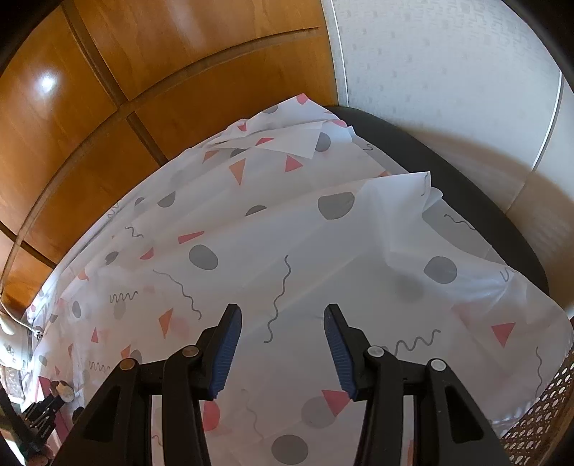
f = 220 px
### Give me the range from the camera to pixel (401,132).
The depth is 11.8 in.

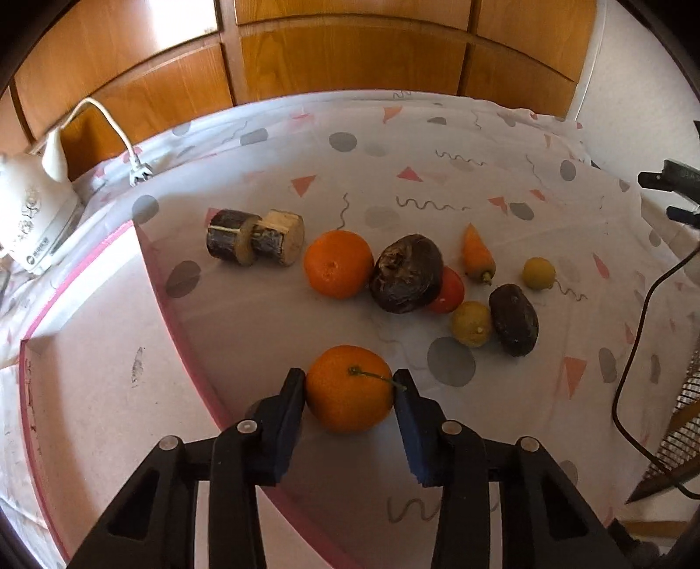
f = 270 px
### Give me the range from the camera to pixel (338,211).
The depth is 8.3 in.

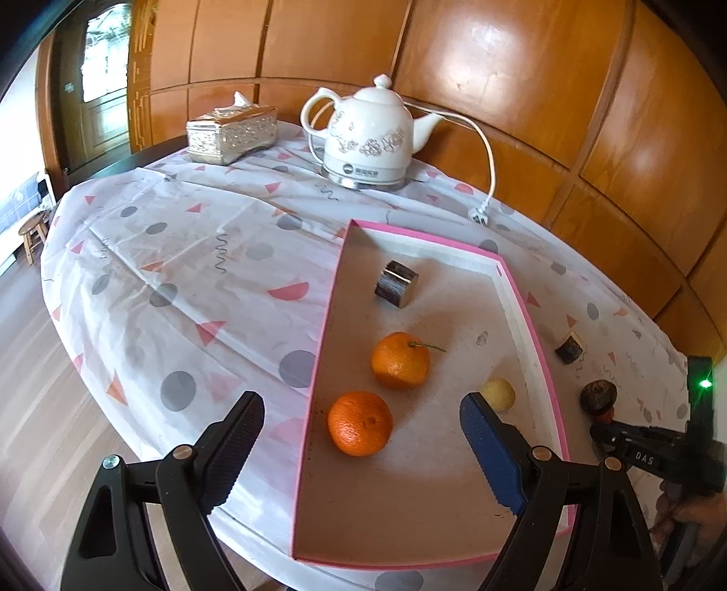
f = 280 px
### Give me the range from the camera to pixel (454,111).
The depth is 16.0 in.

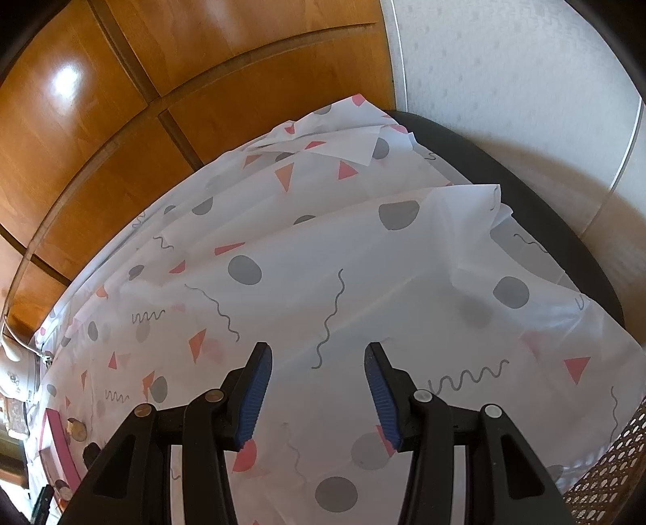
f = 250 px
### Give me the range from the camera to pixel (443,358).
The depth is 6.5 in.

